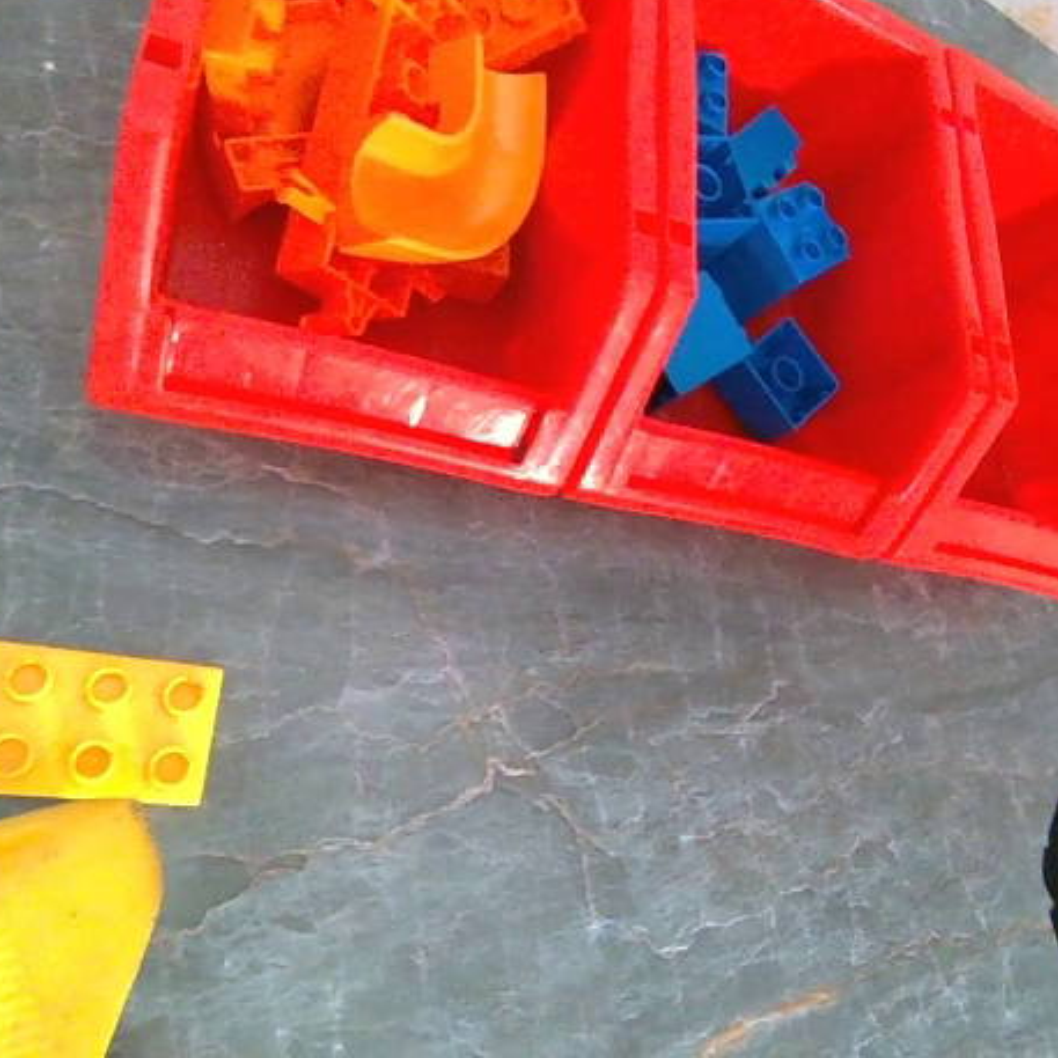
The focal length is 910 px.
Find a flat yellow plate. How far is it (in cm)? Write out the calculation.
Position in the image: (47, 723)
Edge pixels: (39, 795), (49, 647)
Size in pixels = √((49 − 39)² + (795 − 647)²) = 148 px
Physical size ≈ 3.1 cm
Depth = focal length × physical size ÷ size in pixels = 910 × 3.1 ÷ 148 = 19.1 cm
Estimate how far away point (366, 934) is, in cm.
22.6
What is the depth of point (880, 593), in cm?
34.3
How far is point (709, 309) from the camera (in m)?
0.29
